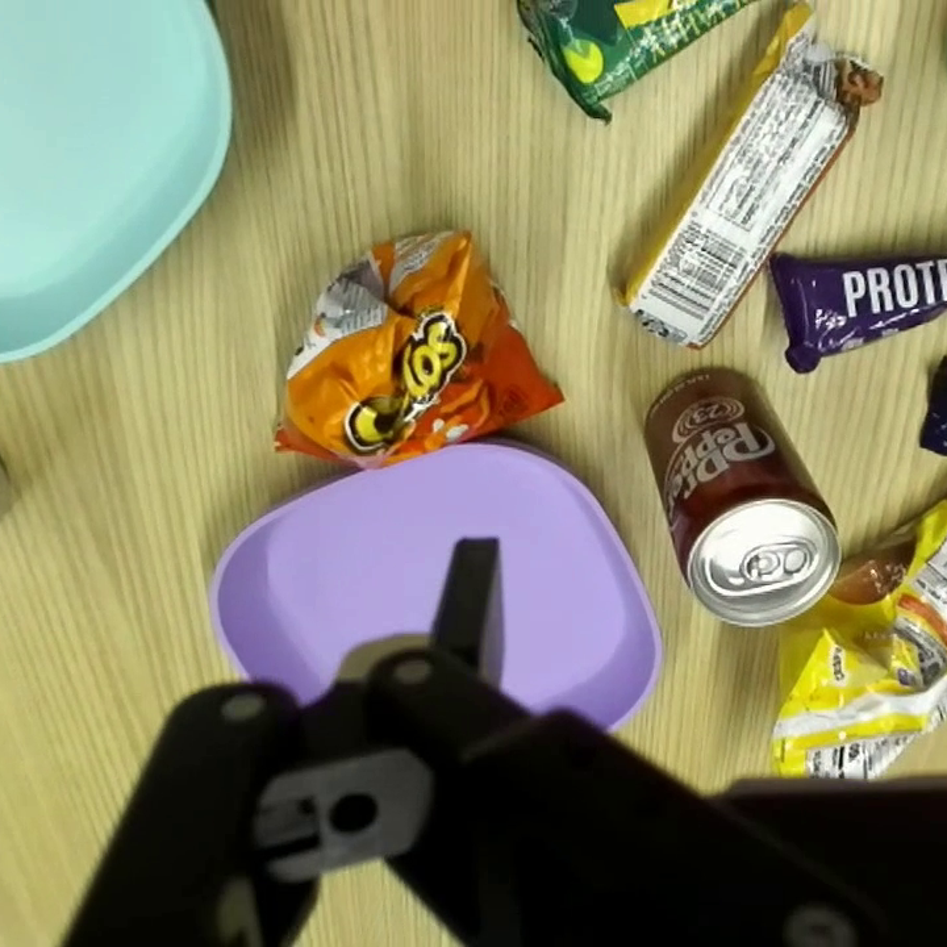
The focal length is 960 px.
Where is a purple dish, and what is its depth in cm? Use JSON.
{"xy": [376, 546], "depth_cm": 44.5}
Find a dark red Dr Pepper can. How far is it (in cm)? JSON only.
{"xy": [734, 482], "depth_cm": 33.3}
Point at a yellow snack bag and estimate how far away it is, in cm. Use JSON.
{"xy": [901, 643], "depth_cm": 43.6}
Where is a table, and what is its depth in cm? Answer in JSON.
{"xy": [125, 434], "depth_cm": 41.2}
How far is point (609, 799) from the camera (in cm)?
8.7
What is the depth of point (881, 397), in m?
0.42
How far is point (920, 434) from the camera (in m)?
0.43
